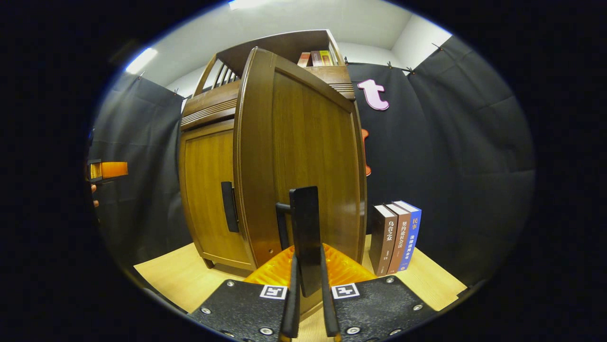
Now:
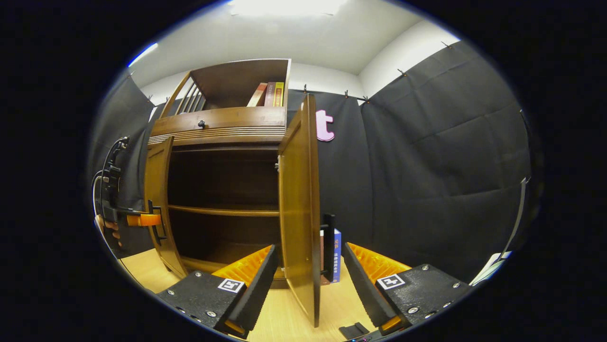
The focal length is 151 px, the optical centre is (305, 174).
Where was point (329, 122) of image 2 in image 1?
[381, 91]
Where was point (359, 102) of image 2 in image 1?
[405, 73]
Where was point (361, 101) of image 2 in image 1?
[406, 72]
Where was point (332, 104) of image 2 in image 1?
[378, 75]
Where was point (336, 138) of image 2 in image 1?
[391, 108]
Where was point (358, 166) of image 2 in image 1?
[418, 138]
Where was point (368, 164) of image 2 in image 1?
[427, 136]
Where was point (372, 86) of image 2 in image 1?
[410, 59]
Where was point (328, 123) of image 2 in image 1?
[380, 92]
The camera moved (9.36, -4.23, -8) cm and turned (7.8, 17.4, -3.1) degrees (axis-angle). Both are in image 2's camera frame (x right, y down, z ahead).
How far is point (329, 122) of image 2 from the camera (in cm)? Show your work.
In image 1: (381, 91)
Lens distortion: too large to triangulate
Depth ≈ 106.8 cm
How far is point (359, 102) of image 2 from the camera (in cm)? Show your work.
In image 1: (405, 73)
Lens distortion: too large to triangulate
Depth ≈ 122.9 cm
